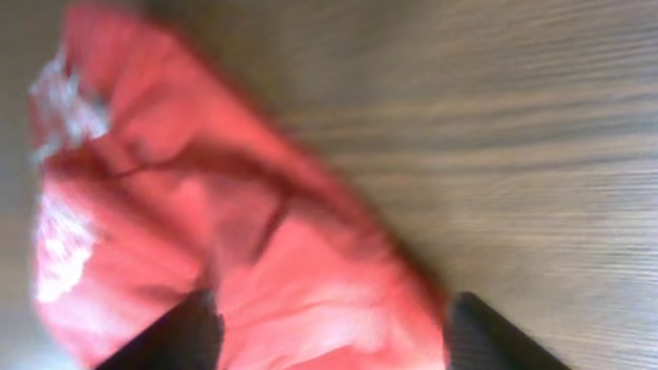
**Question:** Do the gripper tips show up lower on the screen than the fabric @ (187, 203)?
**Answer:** yes

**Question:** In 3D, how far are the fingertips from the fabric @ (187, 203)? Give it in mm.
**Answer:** 122

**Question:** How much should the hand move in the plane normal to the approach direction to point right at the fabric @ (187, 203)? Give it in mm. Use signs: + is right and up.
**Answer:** (-64, -34)

